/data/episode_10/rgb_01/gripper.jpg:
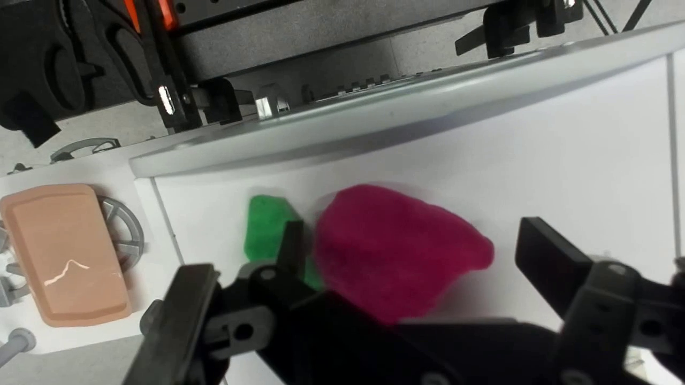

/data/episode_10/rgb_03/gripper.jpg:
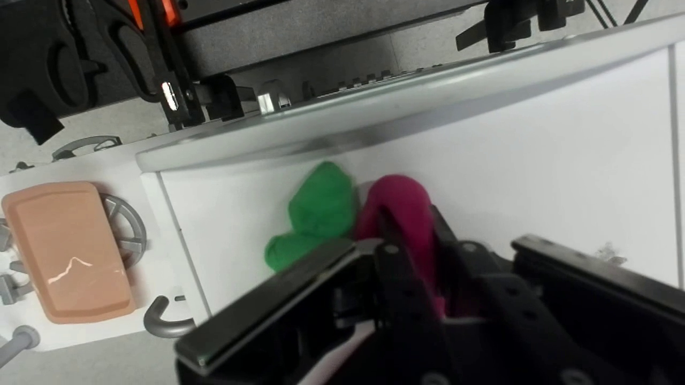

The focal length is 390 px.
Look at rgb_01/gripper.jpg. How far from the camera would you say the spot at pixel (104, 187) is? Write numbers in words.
Fifty-nine centimetres
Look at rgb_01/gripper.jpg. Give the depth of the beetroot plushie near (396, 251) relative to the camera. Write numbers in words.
Fifteen centimetres
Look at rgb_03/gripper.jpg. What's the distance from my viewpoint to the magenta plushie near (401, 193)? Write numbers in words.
Sixteen centimetres
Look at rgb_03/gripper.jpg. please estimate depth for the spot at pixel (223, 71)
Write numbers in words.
Thirty centimetres
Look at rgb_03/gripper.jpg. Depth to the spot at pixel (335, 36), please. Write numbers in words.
Twenty-nine centimetres
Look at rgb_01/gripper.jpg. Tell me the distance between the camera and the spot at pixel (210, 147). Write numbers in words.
Fifteen centimetres
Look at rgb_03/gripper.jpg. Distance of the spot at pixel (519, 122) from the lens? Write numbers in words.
Eighteen centimetres
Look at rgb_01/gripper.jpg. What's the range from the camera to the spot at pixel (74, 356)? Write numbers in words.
One hundred twenty centimetres
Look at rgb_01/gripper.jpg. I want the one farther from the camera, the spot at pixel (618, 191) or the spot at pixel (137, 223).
The spot at pixel (137, 223)
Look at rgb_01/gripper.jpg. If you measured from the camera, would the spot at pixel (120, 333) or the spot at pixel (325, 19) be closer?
The spot at pixel (325, 19)
